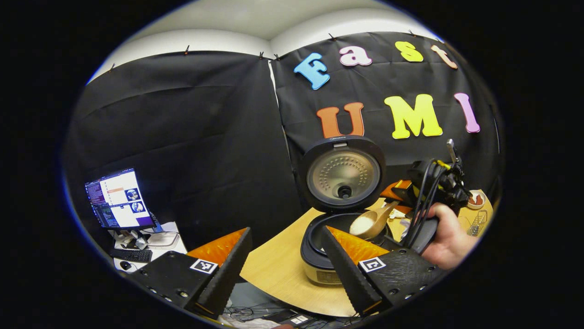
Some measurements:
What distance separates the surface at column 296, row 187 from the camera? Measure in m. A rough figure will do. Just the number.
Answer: 1.16
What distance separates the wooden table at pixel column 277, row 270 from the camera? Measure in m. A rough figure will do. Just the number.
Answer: 0.37
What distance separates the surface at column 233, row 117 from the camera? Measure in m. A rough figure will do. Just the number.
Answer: 0.83
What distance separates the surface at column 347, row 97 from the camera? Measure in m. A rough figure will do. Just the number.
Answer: 0.80
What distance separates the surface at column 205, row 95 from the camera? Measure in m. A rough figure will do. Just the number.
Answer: 0.68
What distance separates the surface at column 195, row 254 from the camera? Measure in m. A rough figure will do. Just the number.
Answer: 0.07
